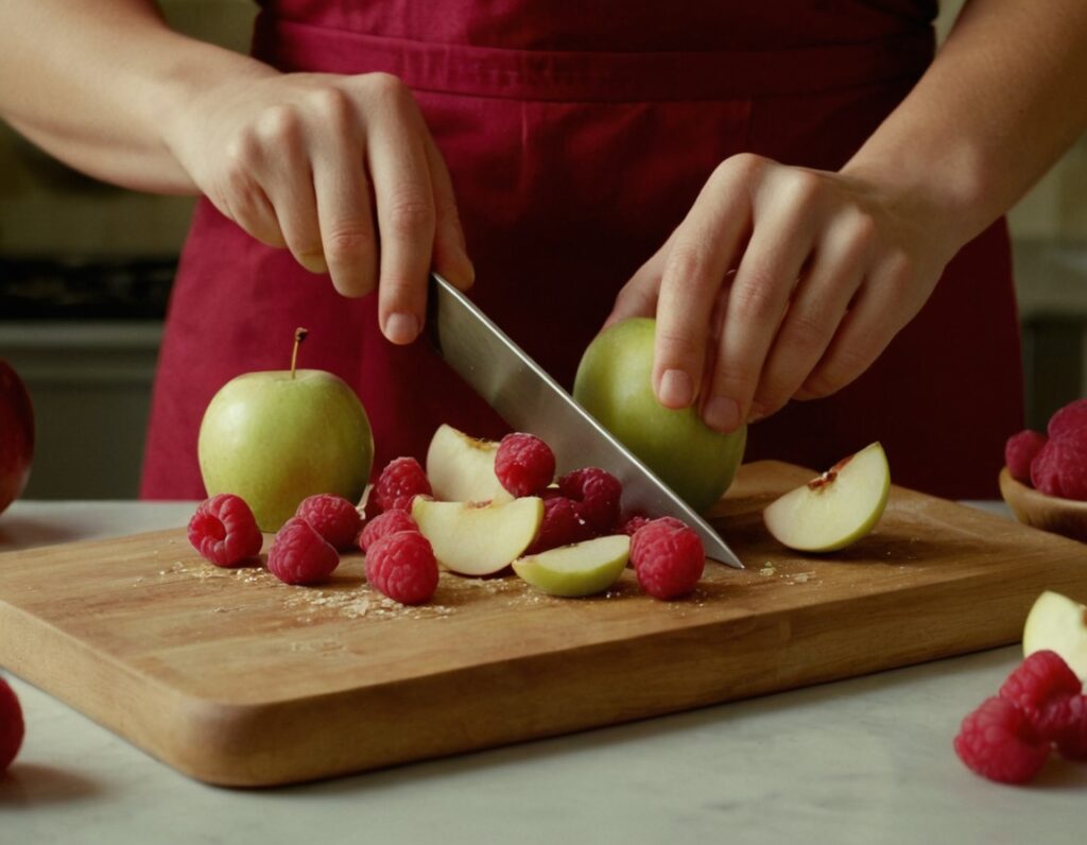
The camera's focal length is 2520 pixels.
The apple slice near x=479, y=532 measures 2.8 cm across.
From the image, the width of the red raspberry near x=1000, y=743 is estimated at 2.5 cm.
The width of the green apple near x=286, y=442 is 7.5 cm.
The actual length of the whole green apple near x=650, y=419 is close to 8.5 cm.
